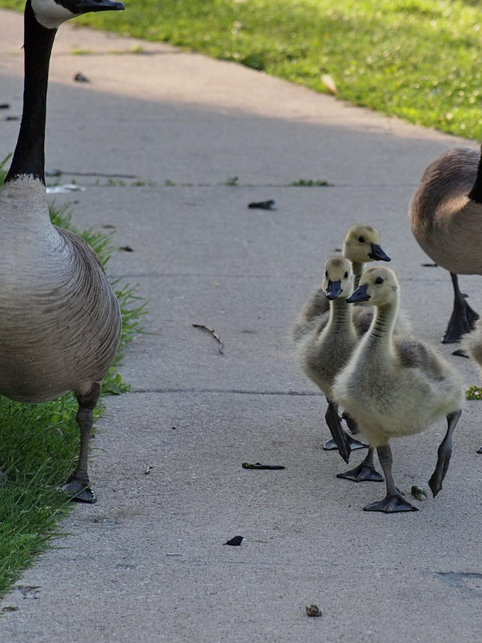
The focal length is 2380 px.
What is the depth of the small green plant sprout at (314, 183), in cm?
1668.7
